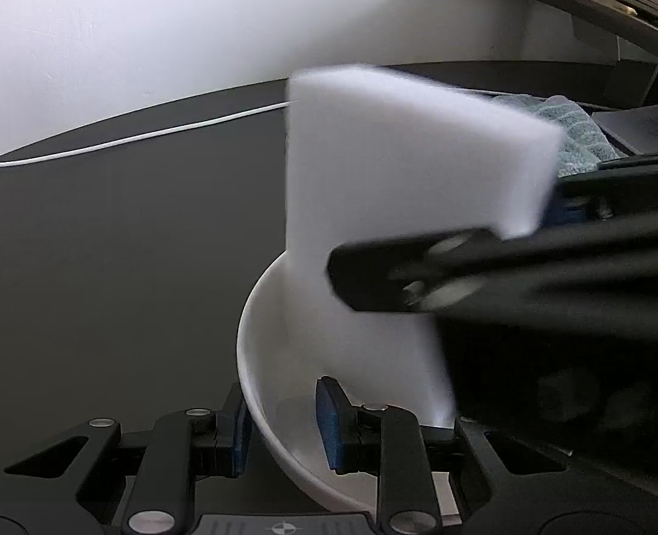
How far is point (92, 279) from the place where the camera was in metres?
0.221

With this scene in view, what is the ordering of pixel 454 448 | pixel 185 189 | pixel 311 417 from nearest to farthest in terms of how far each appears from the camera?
1. pixel 454 448
2. pixel 311 417
3. pixel 185 189

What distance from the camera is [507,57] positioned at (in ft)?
1.648

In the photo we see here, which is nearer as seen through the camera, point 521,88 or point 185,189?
point 185,189

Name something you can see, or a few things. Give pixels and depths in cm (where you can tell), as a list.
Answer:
- dark matte tabletop (52,284): 21.8 cm
- white bowl (262,392)
- dark raised shelf (640,14)
- thin white cable (100,146)

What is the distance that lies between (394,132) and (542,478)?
0.319ft

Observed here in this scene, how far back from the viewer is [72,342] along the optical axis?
0.622 feet

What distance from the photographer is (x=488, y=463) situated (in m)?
0.075

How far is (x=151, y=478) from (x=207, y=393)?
0.357 feet

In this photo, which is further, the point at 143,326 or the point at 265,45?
the point at 265,45

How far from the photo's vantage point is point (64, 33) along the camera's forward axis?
0.302 metres

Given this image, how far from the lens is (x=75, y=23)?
301 mm

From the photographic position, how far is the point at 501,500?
0.063 metres

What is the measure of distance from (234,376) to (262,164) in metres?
0.176

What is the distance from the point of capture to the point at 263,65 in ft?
1.335

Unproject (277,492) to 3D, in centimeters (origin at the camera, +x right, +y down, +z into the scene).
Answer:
(-1.7, 7.9, 14.4)

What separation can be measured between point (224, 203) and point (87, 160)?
5.60 inches

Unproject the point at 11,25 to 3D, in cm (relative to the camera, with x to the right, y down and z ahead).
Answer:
(-26.1, -21.1, 27.1)
